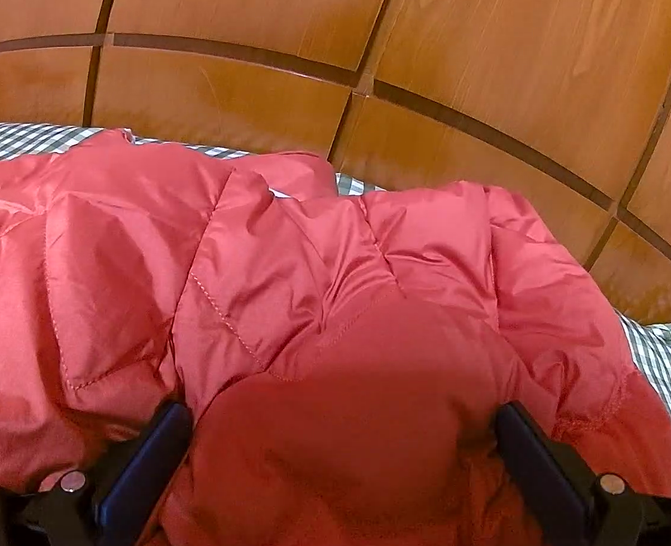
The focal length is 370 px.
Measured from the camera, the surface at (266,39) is 0.38 metres away.
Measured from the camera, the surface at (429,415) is 0.10 metres away.
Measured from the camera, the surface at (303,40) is 0.38 metres away.
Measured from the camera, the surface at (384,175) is 0.46 metres away.
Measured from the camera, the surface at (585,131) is 0.35 metres away.
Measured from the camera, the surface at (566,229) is 0.42 metres away.
